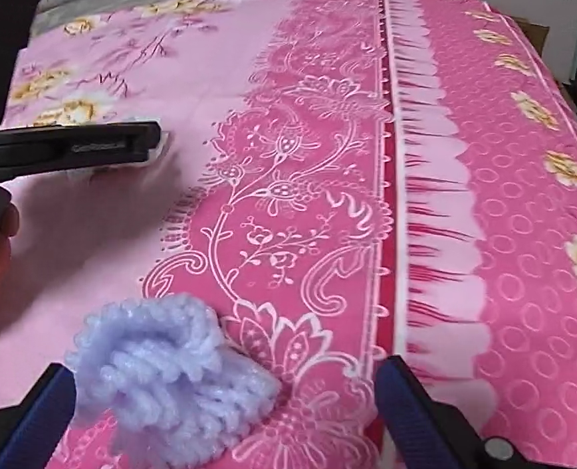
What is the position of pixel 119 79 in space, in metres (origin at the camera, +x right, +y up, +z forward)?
(-0.183, 0.177, 0.406)

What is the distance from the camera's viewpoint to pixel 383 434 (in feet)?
0.469

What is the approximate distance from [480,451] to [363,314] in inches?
4.42

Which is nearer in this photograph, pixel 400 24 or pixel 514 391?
pixel 514 391

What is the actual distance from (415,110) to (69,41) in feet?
1.923

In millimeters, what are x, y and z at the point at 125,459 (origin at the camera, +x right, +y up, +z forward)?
(-63, -91, 137)

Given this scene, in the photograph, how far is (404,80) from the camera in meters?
0.342

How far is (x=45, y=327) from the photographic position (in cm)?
19.0

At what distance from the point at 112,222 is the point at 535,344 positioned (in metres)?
0.256

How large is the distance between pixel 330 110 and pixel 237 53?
0.166m

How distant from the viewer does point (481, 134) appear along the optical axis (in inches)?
11.07

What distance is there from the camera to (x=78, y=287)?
0.210m

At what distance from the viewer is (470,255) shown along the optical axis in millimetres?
205

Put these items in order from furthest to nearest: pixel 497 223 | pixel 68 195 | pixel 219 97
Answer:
pixel 219 97 → pixel 68 195 → pixel 497 223

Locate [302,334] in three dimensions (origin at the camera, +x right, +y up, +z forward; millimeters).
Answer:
(7, -44, 179)

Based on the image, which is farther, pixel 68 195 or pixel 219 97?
pixel 219 97

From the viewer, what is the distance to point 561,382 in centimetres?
15.2

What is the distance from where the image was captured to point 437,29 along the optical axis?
426 mm

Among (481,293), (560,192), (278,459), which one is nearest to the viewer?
(278,459)

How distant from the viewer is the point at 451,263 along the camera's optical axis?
7.96 inches

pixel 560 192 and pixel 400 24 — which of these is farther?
pixel 400 24

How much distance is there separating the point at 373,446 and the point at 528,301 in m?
0.112

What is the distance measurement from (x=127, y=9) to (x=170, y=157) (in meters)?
0.557
